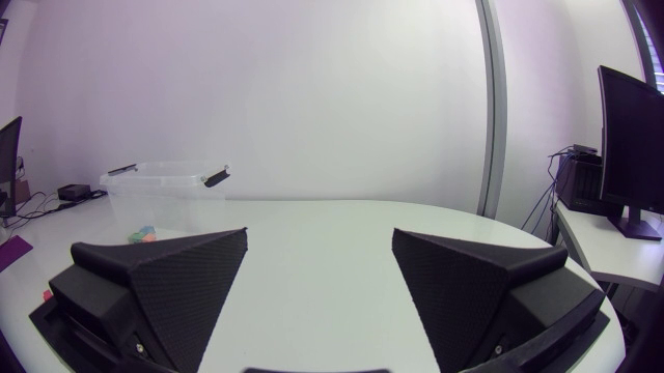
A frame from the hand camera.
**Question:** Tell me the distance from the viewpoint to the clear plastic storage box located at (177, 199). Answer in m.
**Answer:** 0.352 metres

